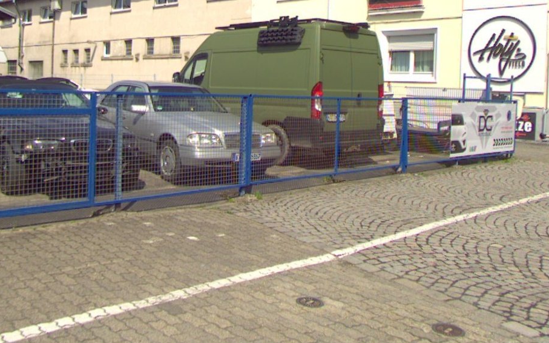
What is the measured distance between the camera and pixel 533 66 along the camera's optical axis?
1906cm

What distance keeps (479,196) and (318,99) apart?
2.89 m

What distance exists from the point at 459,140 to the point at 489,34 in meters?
9.04

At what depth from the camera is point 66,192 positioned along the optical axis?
24.3 feet

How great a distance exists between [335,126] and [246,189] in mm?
1715

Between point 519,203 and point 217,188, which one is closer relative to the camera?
point 217,188

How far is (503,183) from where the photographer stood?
10.1m

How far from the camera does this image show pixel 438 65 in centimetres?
2101

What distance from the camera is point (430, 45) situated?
70.0ft

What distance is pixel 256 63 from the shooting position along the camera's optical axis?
36.7 ft

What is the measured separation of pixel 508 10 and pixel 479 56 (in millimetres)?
1580

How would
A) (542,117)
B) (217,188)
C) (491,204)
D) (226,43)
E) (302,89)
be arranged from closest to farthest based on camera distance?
(217,188), (491,204), (302,89), (226,43), (542,117)

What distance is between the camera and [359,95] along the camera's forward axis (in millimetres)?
9462

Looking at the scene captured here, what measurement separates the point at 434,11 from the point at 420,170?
11.3 meters

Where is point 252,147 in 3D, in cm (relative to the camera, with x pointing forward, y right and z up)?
(845, -33, 32)

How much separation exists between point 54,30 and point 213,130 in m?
33.6

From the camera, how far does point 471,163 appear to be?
503 inches

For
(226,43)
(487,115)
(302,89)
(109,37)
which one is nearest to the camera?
(302,89)

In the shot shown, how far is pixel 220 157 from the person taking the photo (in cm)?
829

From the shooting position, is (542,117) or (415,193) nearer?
(415,193)

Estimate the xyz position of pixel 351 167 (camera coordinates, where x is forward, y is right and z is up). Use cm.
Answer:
(1108, 133, 10)

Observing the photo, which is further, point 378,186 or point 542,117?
point 542,117

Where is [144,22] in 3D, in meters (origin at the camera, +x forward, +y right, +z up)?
(31.36, -7.05, 7.70)
